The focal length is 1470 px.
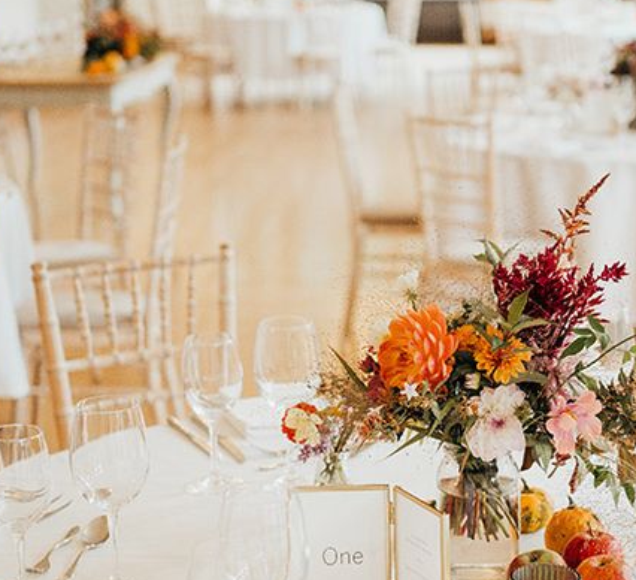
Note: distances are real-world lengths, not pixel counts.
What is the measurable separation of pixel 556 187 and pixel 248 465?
3326mm

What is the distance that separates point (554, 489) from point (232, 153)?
8.97m

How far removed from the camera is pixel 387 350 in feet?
5.46

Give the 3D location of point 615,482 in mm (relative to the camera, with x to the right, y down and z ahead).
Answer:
(348, 224, 1713)

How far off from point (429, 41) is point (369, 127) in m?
6.38

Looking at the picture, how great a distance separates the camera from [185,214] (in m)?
8.48

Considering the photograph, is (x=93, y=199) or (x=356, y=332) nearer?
(x=356, y=332)

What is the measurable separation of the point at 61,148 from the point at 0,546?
9.35m

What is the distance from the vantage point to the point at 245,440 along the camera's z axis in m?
2.36

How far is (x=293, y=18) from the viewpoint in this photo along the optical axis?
13473mm

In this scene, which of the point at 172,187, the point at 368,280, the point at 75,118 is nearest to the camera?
the point at 172,187

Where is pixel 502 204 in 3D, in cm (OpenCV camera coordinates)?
(68, -31, 542)

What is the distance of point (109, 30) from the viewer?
814cm

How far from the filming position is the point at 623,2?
1260 cm

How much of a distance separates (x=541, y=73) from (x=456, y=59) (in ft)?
22.5

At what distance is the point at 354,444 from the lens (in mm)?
1848

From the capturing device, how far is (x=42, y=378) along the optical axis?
4.93 meters

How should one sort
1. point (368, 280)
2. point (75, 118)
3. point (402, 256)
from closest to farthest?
1. point (402, 256)
2. point (368, 280)
3. point (75, 118)

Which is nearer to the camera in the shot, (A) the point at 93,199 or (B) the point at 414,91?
(A) the point at 93,199

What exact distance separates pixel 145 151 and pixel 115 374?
18.6ft

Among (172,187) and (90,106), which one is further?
(90,106)

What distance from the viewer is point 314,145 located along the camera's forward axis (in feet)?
37.5

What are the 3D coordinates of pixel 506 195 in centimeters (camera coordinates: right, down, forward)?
(70, -35, 546)
